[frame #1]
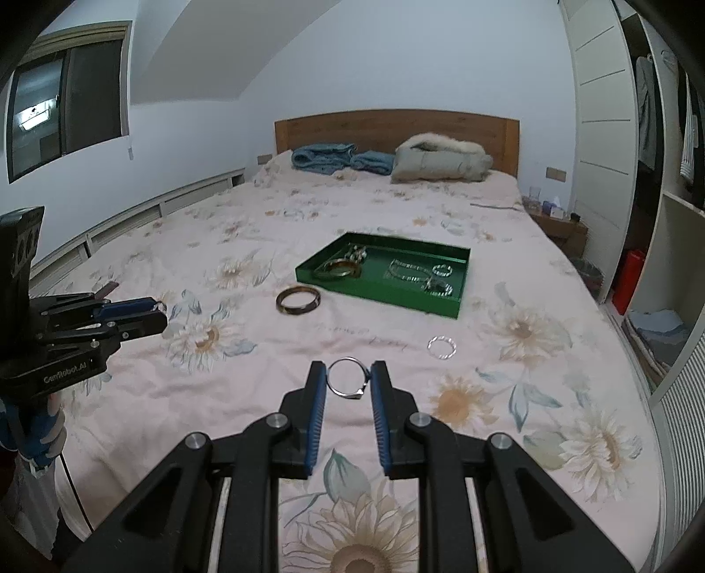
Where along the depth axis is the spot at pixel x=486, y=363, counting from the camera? I'd say 0.31 m.
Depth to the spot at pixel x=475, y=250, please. I'd estimate 0.61 m.
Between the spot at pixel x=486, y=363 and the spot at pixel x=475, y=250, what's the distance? I get 0.39 m.
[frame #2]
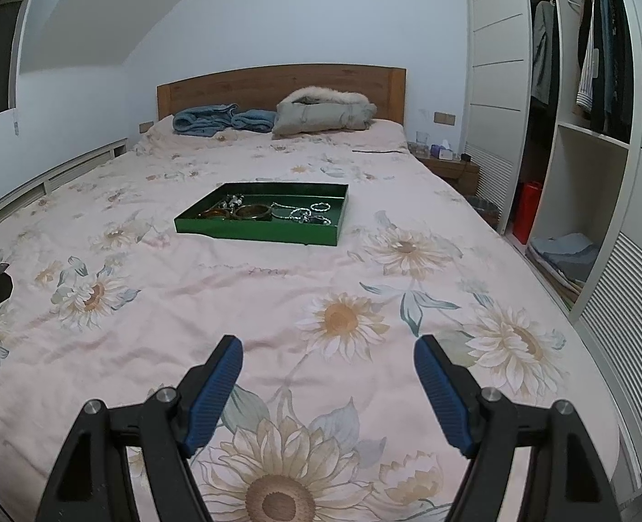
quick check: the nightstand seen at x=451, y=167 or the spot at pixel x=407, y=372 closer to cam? Closer: the spot at pixel x=407, y=372
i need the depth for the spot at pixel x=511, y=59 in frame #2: It's about 0.94 m away.
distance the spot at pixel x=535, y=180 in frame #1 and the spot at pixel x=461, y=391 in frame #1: Around 1.88 m, point to point.
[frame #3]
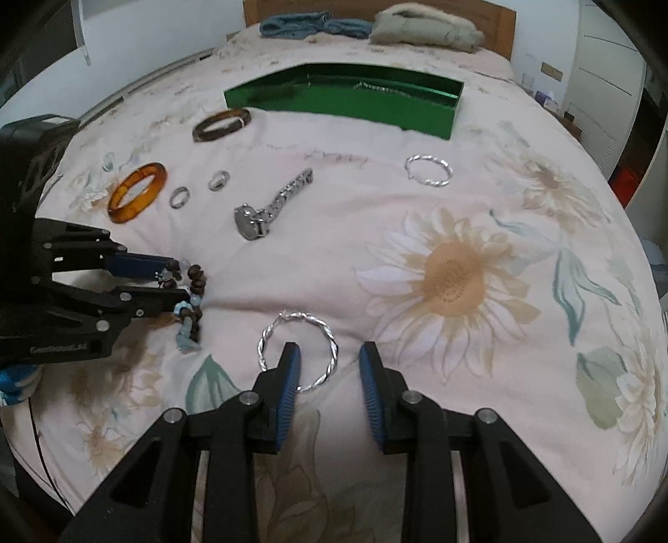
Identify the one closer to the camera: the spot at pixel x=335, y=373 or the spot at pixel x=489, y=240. The nearer one is the spot at pixel x=335, y=373.
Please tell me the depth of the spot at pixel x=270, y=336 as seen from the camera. 0.11 m from the camera.
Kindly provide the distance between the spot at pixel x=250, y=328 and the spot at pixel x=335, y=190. They're about 0.10 m apart.
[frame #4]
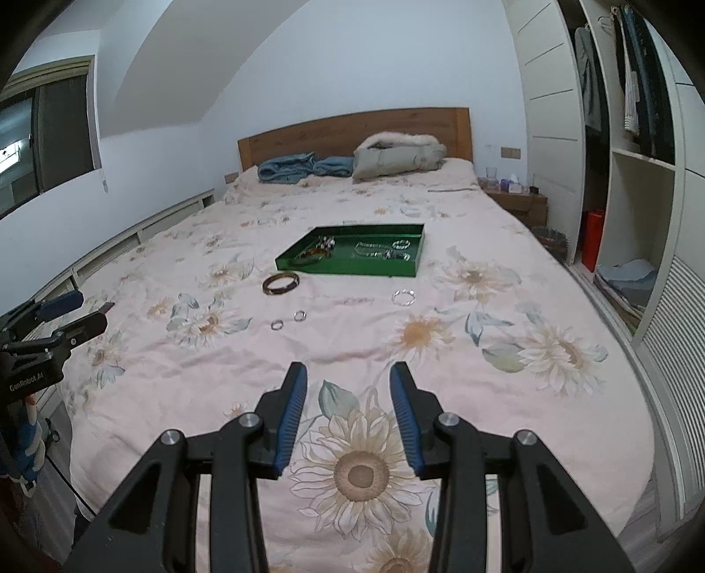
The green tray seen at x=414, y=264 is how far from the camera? It's 0.47 m away.
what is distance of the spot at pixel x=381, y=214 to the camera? That's 0.86 m.
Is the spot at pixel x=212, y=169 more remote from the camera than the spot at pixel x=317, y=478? yes
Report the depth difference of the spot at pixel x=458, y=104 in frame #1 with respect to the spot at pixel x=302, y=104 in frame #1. Approximately -0.37 m.
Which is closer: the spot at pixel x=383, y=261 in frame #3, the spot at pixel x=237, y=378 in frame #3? The spot at pixel x=237, y=378 in frame #3 is the nearer one.
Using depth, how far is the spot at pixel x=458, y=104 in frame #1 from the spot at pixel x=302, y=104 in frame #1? Close to 1.18 m.
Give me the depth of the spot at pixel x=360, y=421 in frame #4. 0.25 m or so.
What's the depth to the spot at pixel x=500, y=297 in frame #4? I'd say 0.38 m.
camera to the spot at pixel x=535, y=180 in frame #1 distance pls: Its depth is about 1.42 m.
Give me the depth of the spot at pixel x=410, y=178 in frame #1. I'd estimate 1.32 m.
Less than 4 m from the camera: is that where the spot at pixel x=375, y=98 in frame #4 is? yes
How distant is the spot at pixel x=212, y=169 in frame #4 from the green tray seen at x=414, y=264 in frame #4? That's roughly 2.50 m.
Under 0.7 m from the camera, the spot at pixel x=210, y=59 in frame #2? no
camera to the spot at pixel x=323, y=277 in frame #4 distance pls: The camera is 0.52 m from the spot at pixel x=323, y=277 in frame #4.
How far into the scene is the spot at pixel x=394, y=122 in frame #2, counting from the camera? Roughly 1.53 m from the viewpoint.
